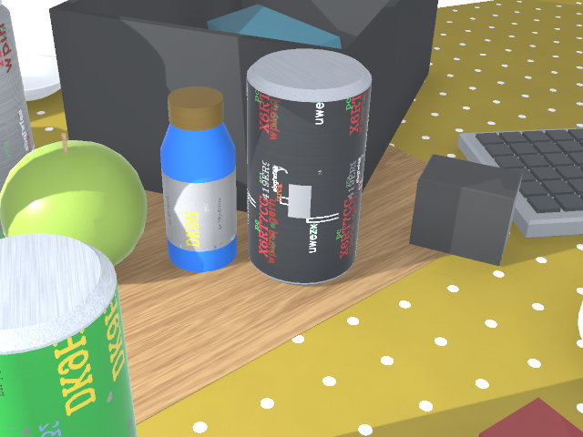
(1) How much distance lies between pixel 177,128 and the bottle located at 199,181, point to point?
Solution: about 3.1 cm
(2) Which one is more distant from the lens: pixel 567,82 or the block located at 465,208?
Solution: pixel 567,82
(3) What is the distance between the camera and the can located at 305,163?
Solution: about 37.7 cm
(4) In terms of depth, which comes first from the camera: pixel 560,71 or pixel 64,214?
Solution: pixel 64,214
